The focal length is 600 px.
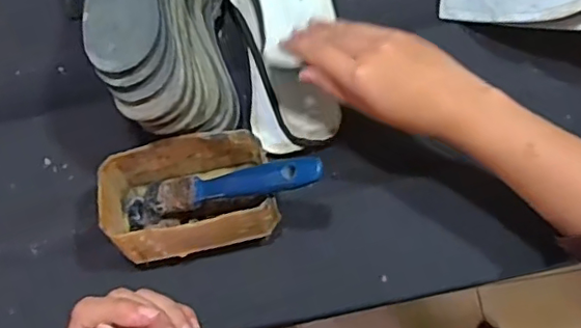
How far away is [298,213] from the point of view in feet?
1.634

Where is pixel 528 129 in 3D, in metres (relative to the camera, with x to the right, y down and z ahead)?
(0.157, -0.023, 0.396)

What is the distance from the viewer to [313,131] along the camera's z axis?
503mm

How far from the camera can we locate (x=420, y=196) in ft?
1.634

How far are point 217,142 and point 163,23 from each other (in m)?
0.101

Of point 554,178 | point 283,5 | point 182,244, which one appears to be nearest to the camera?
point 554,178

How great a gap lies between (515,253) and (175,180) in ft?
0.910

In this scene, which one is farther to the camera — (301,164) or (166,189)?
(166,189)

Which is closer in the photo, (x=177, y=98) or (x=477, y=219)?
(x=177, y=98)

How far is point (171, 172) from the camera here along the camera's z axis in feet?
1.601

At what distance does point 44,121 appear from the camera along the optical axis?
0.517 m

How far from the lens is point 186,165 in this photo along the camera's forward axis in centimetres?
48.3

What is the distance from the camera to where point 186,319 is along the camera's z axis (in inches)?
13.50

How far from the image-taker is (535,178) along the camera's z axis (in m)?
0.396

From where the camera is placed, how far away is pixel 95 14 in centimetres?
41.6

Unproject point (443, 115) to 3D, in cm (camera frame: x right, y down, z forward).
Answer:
(10.3, -3.2, 40.4)

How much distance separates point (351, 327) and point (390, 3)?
0.872 meters

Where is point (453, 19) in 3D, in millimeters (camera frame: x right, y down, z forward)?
(147, -130, 541)

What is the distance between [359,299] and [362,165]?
11.0 centimetres

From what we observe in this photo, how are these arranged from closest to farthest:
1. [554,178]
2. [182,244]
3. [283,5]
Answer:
[554,178] < [182,244] < [283,5]

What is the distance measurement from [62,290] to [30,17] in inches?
10.17

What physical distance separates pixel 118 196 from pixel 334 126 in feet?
0.607
